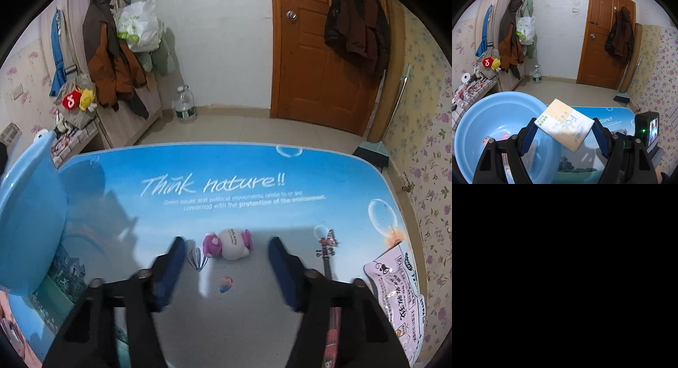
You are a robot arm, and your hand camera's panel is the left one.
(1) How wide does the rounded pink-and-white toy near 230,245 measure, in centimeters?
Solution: 2.2 centimeters
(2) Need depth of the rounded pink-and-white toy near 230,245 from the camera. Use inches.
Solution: 4.4 inches
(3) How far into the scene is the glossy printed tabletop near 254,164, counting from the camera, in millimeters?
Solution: 189 millimeters
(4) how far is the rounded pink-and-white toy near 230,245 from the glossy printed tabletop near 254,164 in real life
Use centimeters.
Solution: 10.5 centimeters
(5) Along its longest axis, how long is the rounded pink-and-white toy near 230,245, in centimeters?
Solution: 3.4 centimeters
